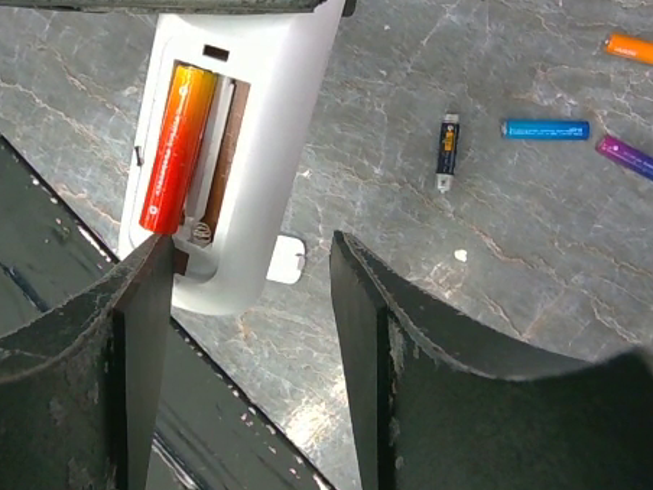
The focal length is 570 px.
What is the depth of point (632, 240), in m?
0.295
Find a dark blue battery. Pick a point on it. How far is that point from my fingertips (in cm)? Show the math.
Where the fingertips would meet: pixel (248, 243), depth ~ 14.9 cm
Dark blue battery: pixel (512, 129), depth ~ 30.1 cm
Forward = object depth - fingertip depth = 30.1 - 14.9 = 15.2 cm
Right of the fingertips ~ 13.8 cm
Down from the fingertips ~ -4.2 cm
Straight-line distance = sqrt(forward**2 + right**2 + down**2) = sqrt(15.2**2 + 13.8**2 + (-4.2)**2) = 21.0 cm
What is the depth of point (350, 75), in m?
0.331
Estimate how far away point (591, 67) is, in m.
0.300
